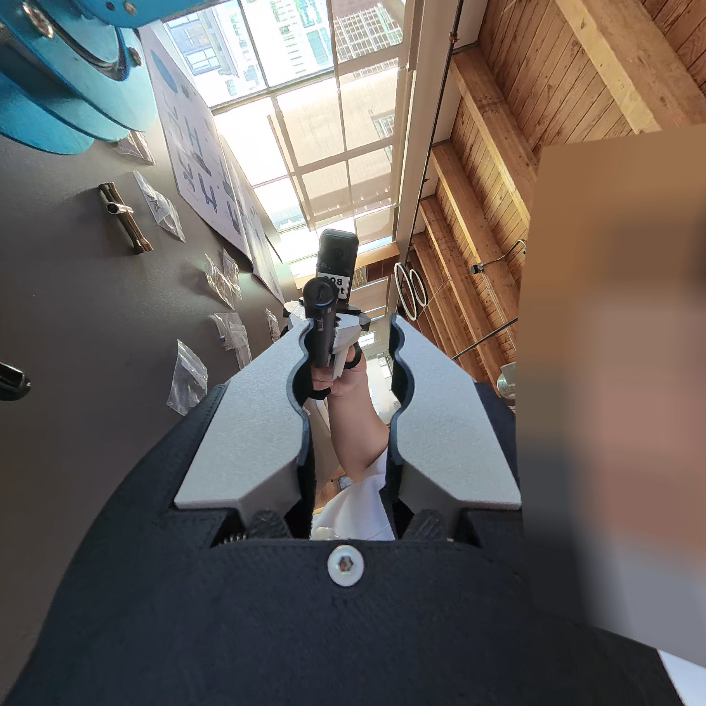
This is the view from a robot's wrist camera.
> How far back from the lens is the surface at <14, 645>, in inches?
3.8 in
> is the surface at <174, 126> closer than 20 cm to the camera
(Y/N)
N
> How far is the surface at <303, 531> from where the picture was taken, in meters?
0.241 m
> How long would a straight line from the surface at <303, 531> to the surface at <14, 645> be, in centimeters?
16.5 cm
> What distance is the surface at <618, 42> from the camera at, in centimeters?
178.9 cm
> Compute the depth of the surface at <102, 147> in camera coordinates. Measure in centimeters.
22.2 cm
